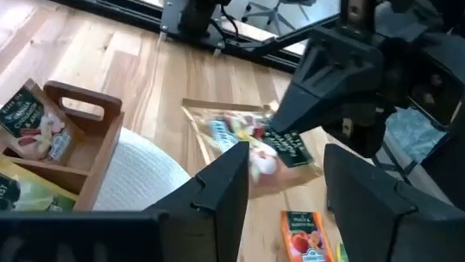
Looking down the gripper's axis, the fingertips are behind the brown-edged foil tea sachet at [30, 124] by thirteen centimetres.
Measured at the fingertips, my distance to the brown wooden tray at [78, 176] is twenty-two centimetres.
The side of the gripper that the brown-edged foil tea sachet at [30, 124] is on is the left.
